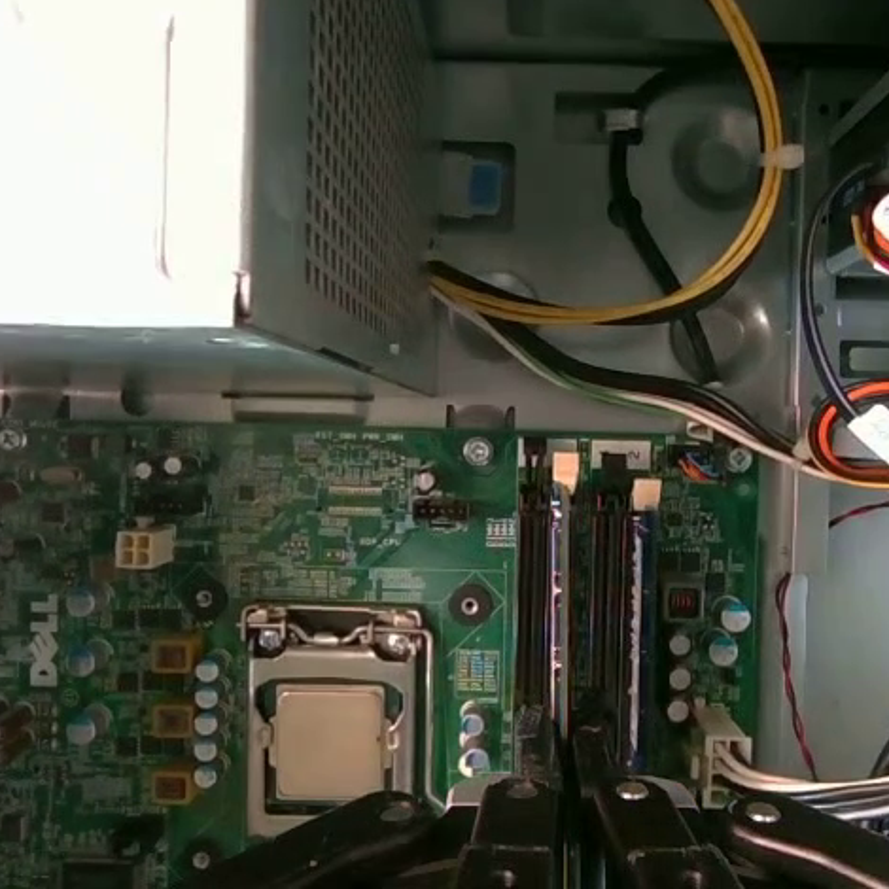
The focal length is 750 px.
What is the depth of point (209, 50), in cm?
6.7
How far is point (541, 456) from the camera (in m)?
0.204
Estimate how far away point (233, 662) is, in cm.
20.8
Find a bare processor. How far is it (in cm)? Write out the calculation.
Pixel: (333, 744)
Opposite edges: (269, 745), (383, 745)
Apparent size = 383 - 269 = 114 px
Actual size ≈ 3.2 cm
Depth = focal length · actual size / apparent size = 750 · 3.2 / 114 = 21.1 cm
